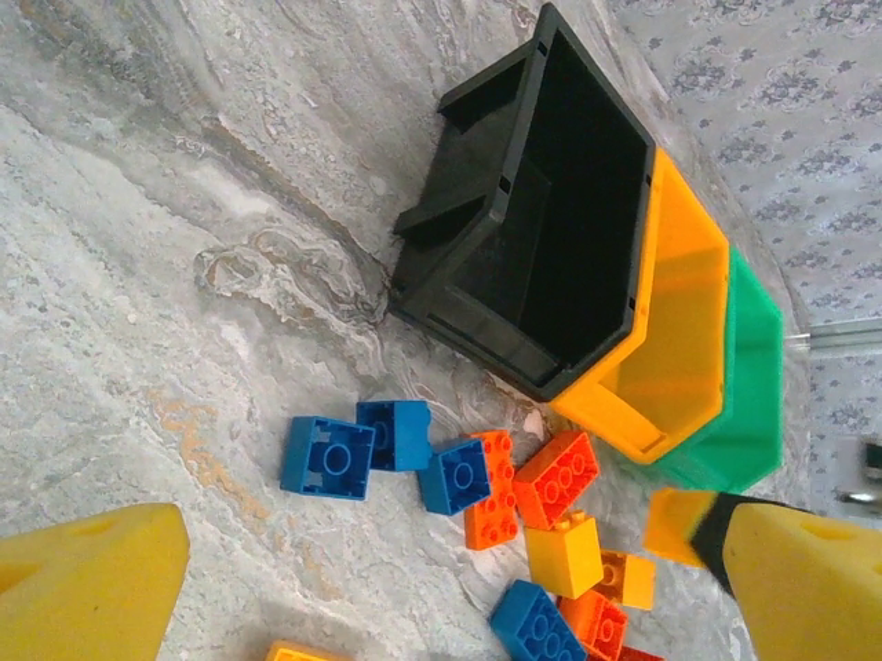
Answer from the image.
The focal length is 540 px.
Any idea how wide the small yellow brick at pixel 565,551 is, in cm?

Roughly 4.4 centimeters

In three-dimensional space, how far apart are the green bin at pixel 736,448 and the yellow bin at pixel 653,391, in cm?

Roughly 12.3 centimeters

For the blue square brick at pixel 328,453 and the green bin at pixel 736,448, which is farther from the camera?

The green bin

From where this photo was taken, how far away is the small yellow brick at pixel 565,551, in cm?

Roughly 31.2 centimeters

